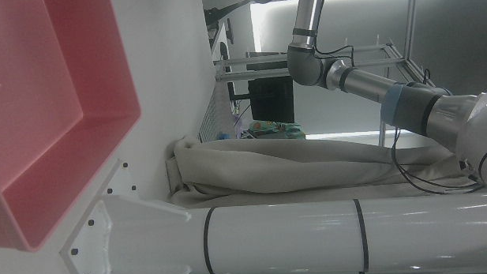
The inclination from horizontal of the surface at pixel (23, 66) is 1 degree.
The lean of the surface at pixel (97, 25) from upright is 2 degrees.
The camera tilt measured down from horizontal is 8 degrees.
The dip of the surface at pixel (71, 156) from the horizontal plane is 88 degrees.
